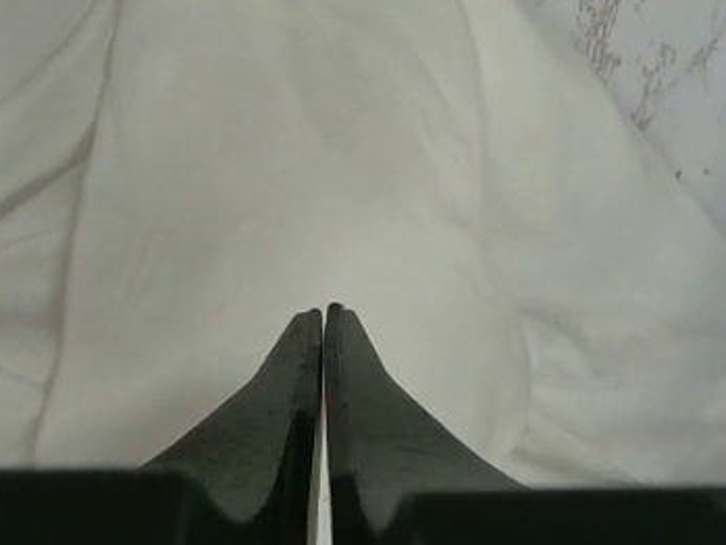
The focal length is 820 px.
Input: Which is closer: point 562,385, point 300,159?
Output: point 300,159
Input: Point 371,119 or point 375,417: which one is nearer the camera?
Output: point 375,417
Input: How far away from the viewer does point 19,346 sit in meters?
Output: 0.215
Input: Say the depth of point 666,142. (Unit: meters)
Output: 0.367
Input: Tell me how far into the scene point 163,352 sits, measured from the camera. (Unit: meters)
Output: 0.242
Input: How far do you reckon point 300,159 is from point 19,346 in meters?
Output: 0.098
